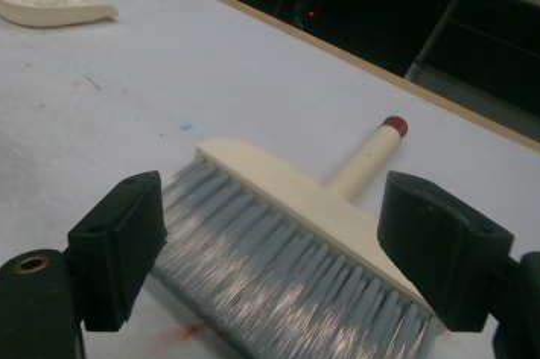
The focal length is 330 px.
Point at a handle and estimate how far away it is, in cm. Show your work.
Location: (347, 181)
Edges: (358, 147), (379, 167)
Apparent size = sqrt((379 - 358)**2 + (167 - 147)**2) = 29 px
Real size ~ 2.1 cm
Distance from the camera = focal length * real size / apparent size = 330 * 2.1 / 29 = 23.9 cm
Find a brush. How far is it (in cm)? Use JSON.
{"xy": [276, 265], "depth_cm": 16.0}
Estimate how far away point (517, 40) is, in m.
1.218
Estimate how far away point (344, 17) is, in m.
1.715
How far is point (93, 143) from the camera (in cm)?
21.0
